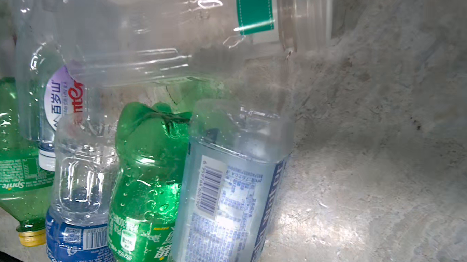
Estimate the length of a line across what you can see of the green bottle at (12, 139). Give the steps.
Physical size: about 15.5 cm
Endpoints: (0, 79), (33, 246)
Apparent size = sqrt((33 - 0)^2 + (246 - 79)^2) = 170 px
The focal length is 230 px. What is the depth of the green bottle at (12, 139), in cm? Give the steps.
Depth = focal length * physical size / apparent size = 230 * 15.5 / 170 = 21.0 cm
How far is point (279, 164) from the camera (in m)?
0.131
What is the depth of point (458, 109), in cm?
12.7
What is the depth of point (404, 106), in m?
0.136
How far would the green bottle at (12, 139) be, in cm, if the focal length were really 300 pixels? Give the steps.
Depth = focal length * physical size / apparent size = 300 * 15.5 / 170 = 27.4 cm
